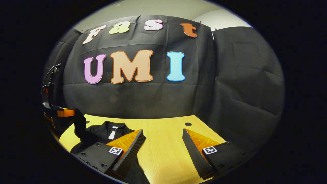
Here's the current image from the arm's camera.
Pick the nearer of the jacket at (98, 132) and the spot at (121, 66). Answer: The jacket at (98, 132)
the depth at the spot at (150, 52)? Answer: 59.8 cm
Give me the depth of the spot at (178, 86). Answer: 72.2 cm
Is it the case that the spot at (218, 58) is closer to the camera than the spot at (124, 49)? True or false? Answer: False
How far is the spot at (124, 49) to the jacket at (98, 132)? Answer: 76.9 cm
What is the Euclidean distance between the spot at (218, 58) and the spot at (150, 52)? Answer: 73.2 cm
